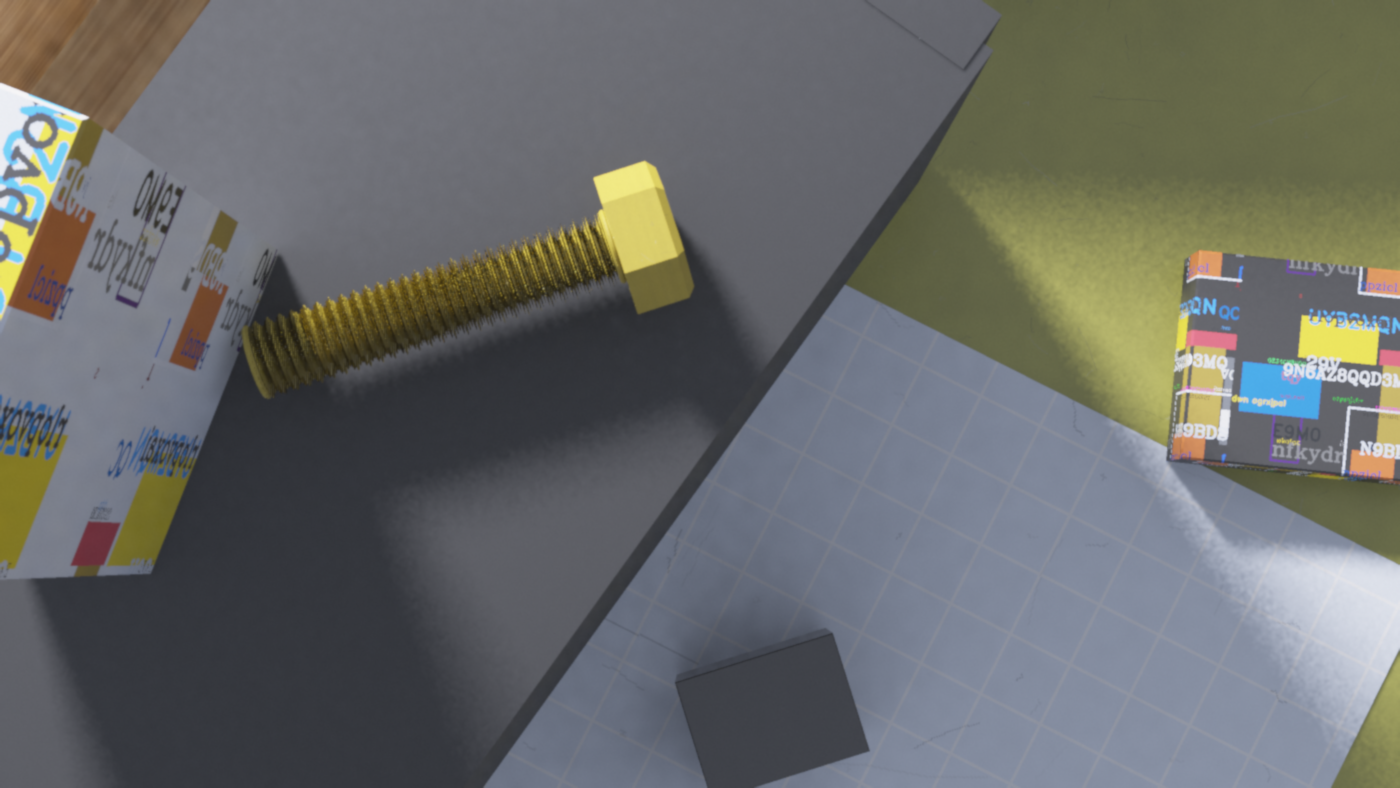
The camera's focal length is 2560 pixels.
In the real scene, the block near (x=771, y=712) and the bolt near (x=468, y=294) are separated by 9.8 inches, point to point.
The estimated depth of the block near (x=771, y=712) from the camera is 32.7 inches.
As far as I can tell, the bolt near (x=468, y=294) is 24.9 inches from the camera.
As the crow flies, point (x=1062, y=246) to point (x=1329, y=335) is 3.8 inches.
From where the picture was taken, point (x=1061, y=287) is about 35.1 inches away.
The z-distance from the camera to point (x=719, y=473) is 35.0 inches.
The distance between the lens and point (x=1062, y=246) is 35.2 inches.
From the viewpoint of this photo, point (x=36, y=451) is 19.8 inches away.
